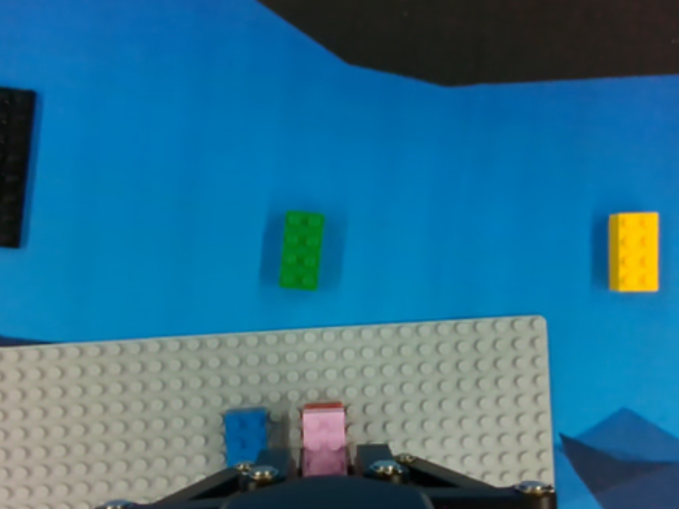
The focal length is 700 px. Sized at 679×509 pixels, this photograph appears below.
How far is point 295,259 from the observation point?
0.28m

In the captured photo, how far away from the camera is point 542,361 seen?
29.8cm

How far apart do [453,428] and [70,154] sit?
196mm

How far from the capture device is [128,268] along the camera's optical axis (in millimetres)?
291

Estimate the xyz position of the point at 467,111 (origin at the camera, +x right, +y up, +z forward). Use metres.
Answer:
(0.054, 0.060, 0.299)

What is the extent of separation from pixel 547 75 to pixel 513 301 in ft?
0.32

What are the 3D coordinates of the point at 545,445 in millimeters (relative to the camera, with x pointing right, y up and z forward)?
(88, -81, 298)

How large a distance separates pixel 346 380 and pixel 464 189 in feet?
0.31

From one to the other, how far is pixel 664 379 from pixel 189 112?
231mm

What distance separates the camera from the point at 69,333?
0.949 feet

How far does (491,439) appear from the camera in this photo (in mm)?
296

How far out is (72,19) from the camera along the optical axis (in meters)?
0.29

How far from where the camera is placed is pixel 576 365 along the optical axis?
0.30 meters

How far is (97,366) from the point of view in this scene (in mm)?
287

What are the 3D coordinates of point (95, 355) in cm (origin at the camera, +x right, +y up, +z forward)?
(-10.0, -4.2, 28.7)

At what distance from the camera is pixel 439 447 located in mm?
295

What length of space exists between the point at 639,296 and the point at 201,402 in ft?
0.62
